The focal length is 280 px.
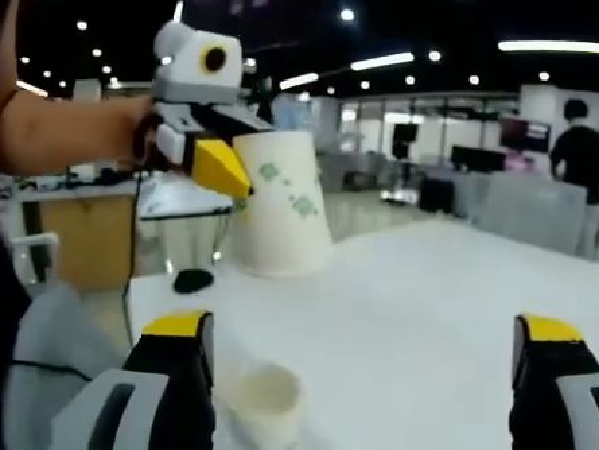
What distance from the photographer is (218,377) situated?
0.36m

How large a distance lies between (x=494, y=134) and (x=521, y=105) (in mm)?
879

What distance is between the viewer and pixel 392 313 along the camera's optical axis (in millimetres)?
526

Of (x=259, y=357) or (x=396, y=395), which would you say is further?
(x=259, y=357)

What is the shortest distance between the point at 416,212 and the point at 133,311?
186.21 inches

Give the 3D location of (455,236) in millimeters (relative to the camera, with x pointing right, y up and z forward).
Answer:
(580, -54, 962)

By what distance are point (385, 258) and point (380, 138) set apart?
555.0cm

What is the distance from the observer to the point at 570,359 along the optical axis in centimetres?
5.0

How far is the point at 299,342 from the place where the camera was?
0.45 m

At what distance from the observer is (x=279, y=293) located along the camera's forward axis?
0.61 meters

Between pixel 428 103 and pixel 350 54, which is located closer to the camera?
pixel 350 54

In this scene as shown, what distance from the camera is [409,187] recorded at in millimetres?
5481

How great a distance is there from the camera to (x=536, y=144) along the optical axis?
83.46 inches

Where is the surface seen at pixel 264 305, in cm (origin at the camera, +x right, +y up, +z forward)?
(-7.4, -16.0, 55.9)

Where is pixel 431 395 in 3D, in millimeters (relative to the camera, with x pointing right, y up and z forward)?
(164, -243, 314)

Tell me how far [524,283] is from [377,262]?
1.369 ft

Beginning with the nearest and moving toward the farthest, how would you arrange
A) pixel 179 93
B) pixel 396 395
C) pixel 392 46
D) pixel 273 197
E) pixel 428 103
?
pixel 273 197 < pixel 179 93 < pixel 396 395 < pixel 392 46 < pixel 428 103

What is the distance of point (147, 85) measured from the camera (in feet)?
18.12

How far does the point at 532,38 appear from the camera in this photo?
6.635ft

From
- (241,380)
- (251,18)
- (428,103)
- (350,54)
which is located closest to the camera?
(241,380)

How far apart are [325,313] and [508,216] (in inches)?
35.14

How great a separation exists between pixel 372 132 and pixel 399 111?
777 millimetres

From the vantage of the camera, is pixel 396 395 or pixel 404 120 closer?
pixel 396 395
